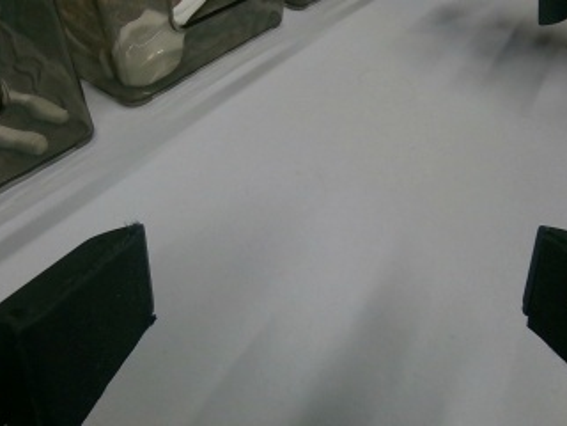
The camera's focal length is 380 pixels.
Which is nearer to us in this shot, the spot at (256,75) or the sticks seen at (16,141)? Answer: the sticks seen at (16,141)
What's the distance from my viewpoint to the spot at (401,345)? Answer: around 14.3cm
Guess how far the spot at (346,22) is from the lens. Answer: around 31.3cm
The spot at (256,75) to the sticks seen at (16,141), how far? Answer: around 13.9cm
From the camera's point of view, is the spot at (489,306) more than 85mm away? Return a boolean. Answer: true
